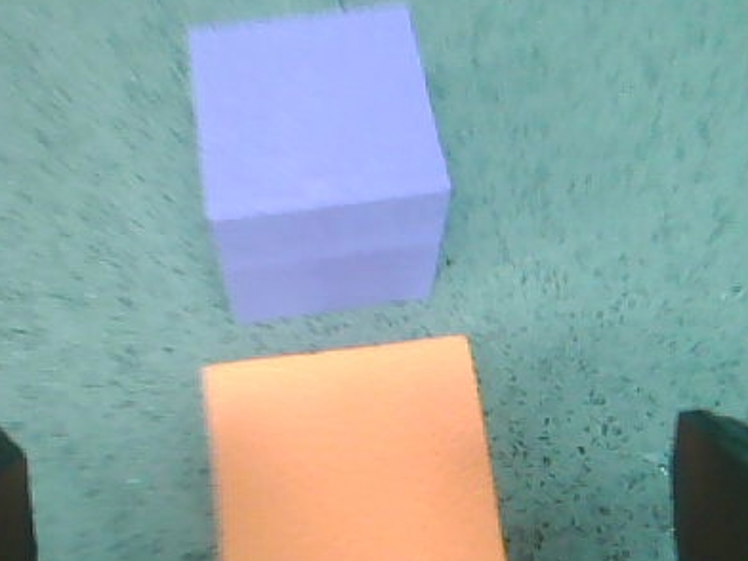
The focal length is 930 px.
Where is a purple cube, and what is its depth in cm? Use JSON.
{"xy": [325, 172], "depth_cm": 23.2}
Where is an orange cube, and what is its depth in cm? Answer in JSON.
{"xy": [357, 519], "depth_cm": 19.0}
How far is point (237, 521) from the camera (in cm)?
19.0
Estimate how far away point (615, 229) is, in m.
0.293
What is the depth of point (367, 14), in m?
0.255
